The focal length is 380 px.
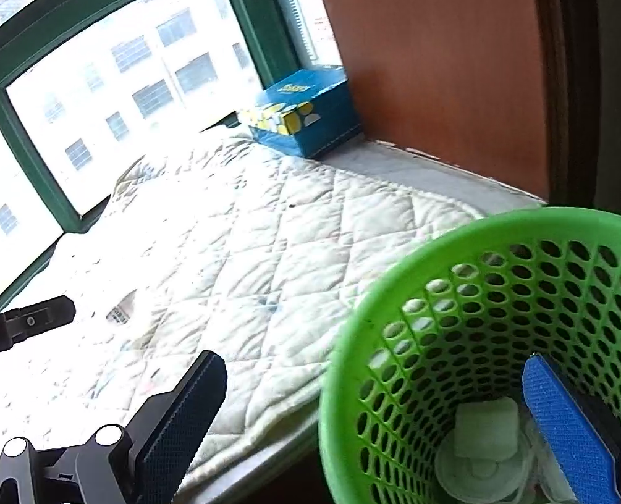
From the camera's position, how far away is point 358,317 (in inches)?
9.09

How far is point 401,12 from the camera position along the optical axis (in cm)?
31.9

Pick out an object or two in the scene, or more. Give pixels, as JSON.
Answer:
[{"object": "squarish clear plastic container", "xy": [486, 428]}]

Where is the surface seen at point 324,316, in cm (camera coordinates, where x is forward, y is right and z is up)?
(31.5, 1.1, -5.4)

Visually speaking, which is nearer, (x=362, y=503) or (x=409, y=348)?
(x=362, y=503)

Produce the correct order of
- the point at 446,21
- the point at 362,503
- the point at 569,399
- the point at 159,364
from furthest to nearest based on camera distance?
the point at 159,364 → the point at 446,21 → the point at 362,503 → the point at 569,399

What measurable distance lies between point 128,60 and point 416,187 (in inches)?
28.51

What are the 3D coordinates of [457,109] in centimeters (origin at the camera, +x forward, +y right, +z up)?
(34.6, 14.5, 14.6)

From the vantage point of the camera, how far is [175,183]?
2.318ft

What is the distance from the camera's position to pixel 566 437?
0.070 m

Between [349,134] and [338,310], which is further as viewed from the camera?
[349,134]

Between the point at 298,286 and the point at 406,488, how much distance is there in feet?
0.666

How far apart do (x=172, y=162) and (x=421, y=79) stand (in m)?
0.560

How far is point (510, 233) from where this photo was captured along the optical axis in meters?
0.243

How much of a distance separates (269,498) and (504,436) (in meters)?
0.217

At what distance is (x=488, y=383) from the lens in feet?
1.122

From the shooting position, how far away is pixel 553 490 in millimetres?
238

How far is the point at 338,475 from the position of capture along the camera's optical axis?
0.164 m
